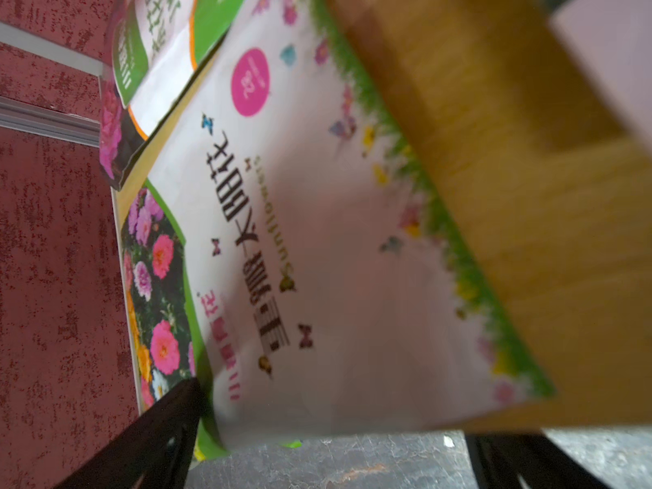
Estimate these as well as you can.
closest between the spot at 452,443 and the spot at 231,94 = The spot at 231,94
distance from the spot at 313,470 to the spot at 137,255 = 26.6 cm
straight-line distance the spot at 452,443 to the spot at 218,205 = 21.9 cm
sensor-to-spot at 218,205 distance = 8.3 cm
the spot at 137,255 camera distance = 11.9 cm
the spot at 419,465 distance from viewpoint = 21.0 cm
